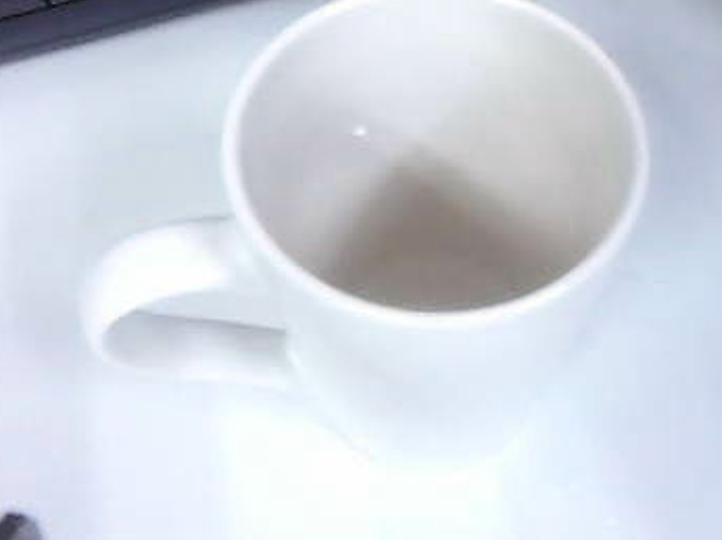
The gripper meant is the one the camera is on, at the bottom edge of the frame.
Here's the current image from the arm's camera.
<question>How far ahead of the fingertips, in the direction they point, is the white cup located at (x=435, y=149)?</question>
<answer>157 millimetres.</answer>
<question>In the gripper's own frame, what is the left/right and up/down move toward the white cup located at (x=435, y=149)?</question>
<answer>Left 6 millimetres, down 43 millimetres.</answer>
